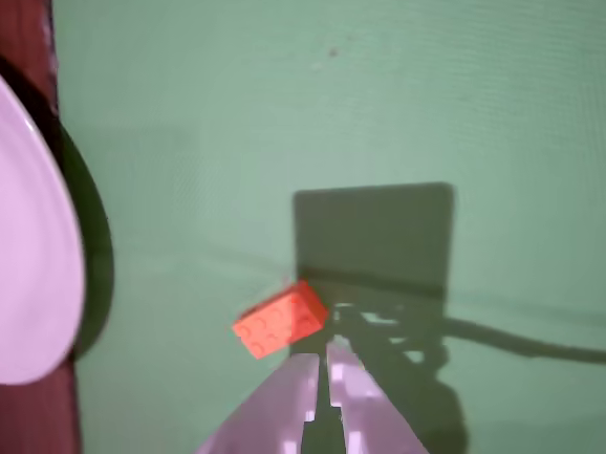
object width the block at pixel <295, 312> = 1.9 cm.
